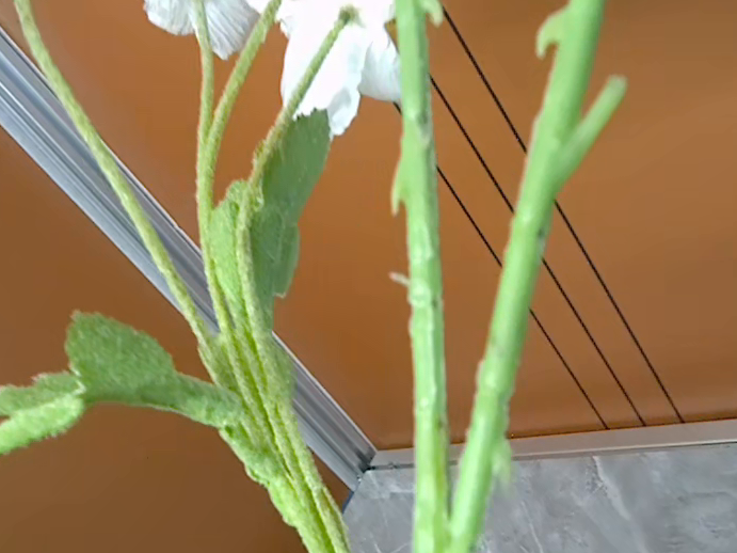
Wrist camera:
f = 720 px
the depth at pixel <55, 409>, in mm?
151 mm
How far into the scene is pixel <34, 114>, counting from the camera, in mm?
707 mm
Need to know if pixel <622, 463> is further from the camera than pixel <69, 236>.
nope
